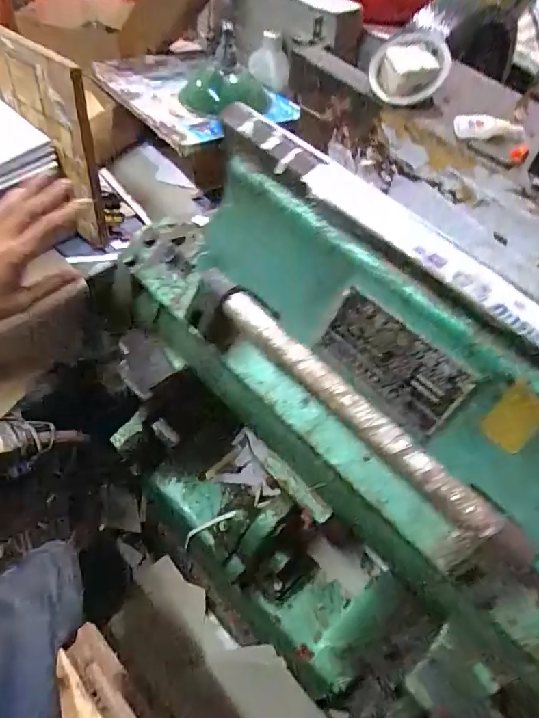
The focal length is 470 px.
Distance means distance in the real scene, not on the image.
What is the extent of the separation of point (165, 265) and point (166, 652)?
87.5 cm

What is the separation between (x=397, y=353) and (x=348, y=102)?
14.27 inches

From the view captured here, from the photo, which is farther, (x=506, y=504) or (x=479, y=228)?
(x=479, y=228)

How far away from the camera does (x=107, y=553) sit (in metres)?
1.108

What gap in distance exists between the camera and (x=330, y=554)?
0.868m

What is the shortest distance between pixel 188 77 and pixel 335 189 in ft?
2.268

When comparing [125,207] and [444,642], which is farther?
[125,207]

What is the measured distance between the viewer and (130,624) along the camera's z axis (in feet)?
3.498

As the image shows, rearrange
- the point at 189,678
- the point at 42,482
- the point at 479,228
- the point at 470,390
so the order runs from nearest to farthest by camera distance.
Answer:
the point at 470,390
the point at 479,228
the point at 189,678
the point at 42,482

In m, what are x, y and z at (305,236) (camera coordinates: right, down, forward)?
(0.045, -0.154, 0.595)

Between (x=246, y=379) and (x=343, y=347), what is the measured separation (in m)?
0.125

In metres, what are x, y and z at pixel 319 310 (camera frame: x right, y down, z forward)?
(0.069, -0.068, 0.651)

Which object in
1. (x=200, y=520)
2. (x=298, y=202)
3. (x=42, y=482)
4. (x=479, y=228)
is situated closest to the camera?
(x=298, y=202)

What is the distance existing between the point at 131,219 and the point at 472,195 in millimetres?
604

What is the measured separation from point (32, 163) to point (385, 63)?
1.715 feet

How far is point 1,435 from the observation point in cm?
68.6

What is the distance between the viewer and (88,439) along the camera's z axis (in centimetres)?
85.1

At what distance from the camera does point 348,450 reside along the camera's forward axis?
0.523m

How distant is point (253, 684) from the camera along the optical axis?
0.993 m

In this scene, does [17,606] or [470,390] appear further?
[17,606]

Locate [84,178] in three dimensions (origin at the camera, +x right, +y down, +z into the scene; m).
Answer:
(-0.272, -0.265, 0.691)

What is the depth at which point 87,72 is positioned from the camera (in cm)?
93.2

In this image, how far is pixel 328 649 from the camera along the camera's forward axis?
2.623 feet
